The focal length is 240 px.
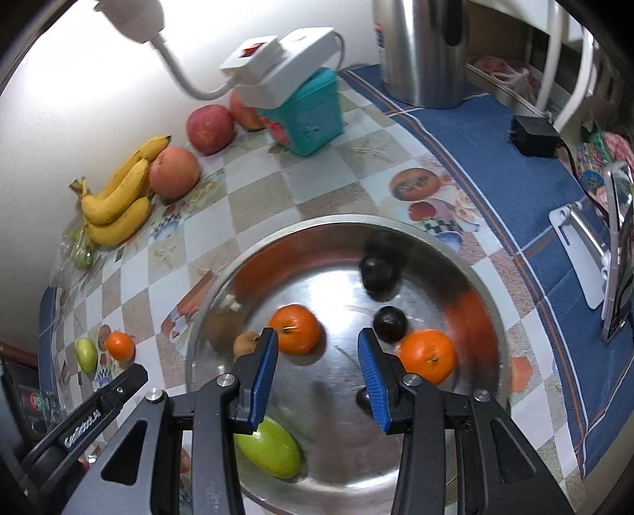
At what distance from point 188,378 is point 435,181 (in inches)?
11.07

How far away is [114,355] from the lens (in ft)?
0.65

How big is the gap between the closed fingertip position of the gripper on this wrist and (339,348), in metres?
0.06

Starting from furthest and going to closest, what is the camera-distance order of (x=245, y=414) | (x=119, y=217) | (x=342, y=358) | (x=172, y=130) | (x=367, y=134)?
(x=172, y=130) > (x=119, y=217) > (x=367, y=134) > (x=342, y=358) > (x=245, y=414)

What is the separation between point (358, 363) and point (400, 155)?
20.6 cm

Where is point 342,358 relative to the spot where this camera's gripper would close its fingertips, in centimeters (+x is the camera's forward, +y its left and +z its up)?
(4.4, -1.9, -2.8)

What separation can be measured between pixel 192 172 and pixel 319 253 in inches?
8.37

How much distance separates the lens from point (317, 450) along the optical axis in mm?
151

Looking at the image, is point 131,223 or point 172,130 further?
point 172,130

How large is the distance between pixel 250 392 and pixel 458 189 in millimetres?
234

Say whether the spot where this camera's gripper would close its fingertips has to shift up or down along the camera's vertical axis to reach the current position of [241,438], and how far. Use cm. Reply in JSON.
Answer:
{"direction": "down", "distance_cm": 8.2}

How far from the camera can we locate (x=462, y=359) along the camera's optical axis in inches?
5.73

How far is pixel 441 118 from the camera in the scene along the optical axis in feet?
0.77

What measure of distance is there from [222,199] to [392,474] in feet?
1.04

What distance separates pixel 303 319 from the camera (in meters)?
0.16

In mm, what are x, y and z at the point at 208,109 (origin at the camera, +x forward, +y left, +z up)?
(263, 153, 232)

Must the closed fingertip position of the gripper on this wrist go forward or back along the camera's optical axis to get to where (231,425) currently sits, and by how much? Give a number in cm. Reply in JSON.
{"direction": "back", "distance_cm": 6.8}

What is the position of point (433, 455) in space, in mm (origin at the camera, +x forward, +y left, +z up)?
(43, -30, -46)

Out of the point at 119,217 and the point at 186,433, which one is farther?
the point at 119,217

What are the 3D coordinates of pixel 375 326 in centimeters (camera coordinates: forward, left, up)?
(16.1, -4.1, -3.7)

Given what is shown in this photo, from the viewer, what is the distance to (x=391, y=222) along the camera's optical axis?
0.17 m

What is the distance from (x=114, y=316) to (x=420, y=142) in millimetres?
450

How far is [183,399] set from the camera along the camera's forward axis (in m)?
0.07

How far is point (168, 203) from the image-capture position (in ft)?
0.97

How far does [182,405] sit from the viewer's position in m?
0.07

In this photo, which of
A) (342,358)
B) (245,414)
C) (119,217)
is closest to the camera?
(245,414)

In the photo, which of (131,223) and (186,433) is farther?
(131,223)
